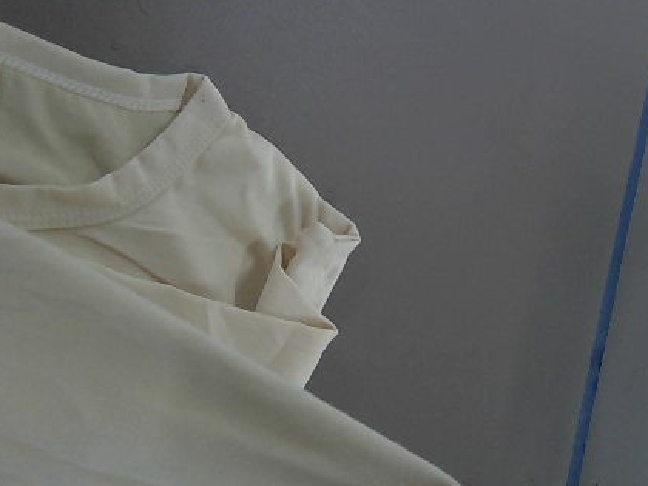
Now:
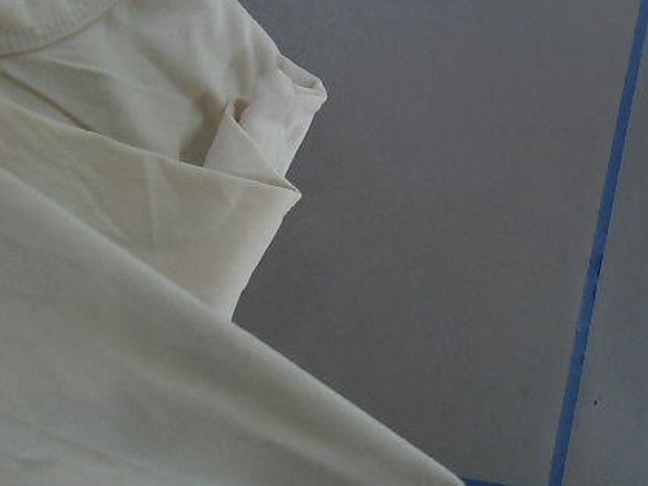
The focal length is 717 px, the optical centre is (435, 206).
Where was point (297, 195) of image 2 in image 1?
[333, 332]
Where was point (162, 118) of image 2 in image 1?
[221, 264]
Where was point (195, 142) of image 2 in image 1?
[248, 282]
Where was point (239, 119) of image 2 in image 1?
[286, 268]
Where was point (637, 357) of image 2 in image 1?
[635, 442]
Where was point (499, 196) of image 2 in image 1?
[510, 305]
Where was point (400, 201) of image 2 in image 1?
[422, 318]
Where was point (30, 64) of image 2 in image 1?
[114, 230]
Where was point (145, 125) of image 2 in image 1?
[207, 272]
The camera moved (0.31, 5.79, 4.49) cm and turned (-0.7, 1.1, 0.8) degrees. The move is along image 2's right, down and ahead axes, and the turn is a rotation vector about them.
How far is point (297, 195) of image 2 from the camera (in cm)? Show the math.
In image 1: (333, 332)
Lens distortion: small
Corrected for the turn = (333, 332) rotated by (0.7, -1.1, -0.8) degrees = (321, 325)
Parallax in y = 325 − 195 = 130 px
Pixels from centre = 325 − 206 = 119 px
Depth = (focal length × move down − pixels from centre × move ahead) ÷ parallax = (717 × 5.79 − 119 × 4.49) ÷ 130 = (4151.43 − 534.31) ÷ 130 = 3617.12 ÷ 130 = 27.8 cm
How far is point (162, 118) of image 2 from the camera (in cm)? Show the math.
In image 1: (221, 264)
Lens distortion: small
Corrected for the turn = (221, 264) rotated by (0.7, -1.1, -0.8) degrees = (207, 259)
Parallax in y = 259 − 118 = 141 px
Pixels from centre = 259 − 206 = 53 px
Depth = (focal length × move down − pixels from centre × move ahead) ÷ parallax = (717 × 5.79 − 53 × 4.49) ÷ 141 = (4151.43 − 237.97) ÷ 141 = 3913.46 ÷ 141 = 27.8 cm
